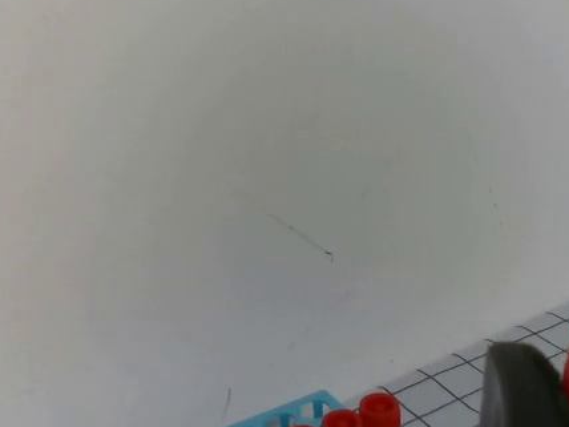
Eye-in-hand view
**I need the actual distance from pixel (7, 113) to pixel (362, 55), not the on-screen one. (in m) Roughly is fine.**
0.27 metres

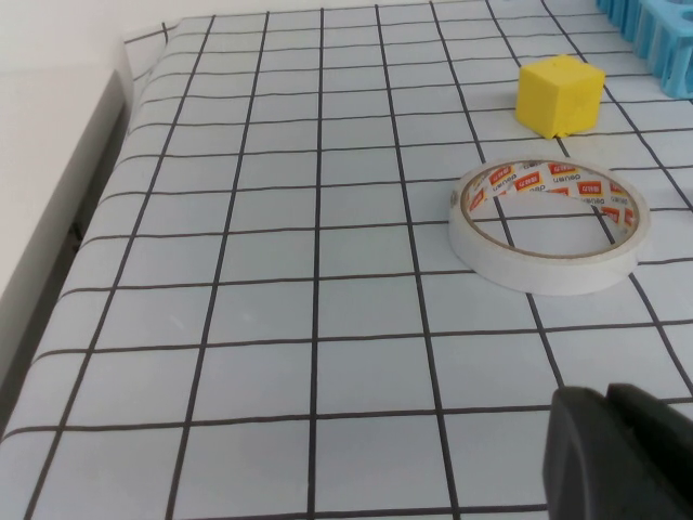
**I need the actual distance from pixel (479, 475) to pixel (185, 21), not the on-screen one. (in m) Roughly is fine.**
0.54 metres

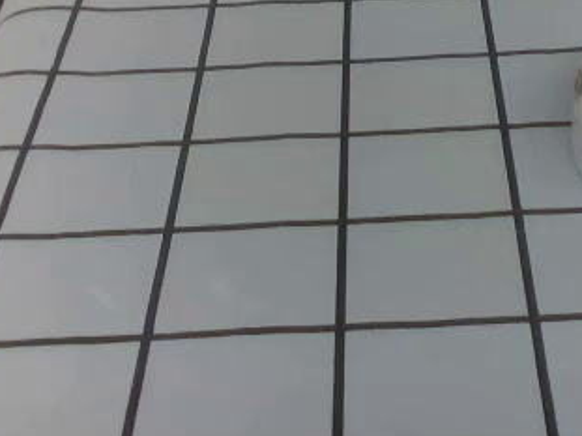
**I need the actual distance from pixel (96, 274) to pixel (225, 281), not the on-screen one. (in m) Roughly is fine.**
0.04 metres

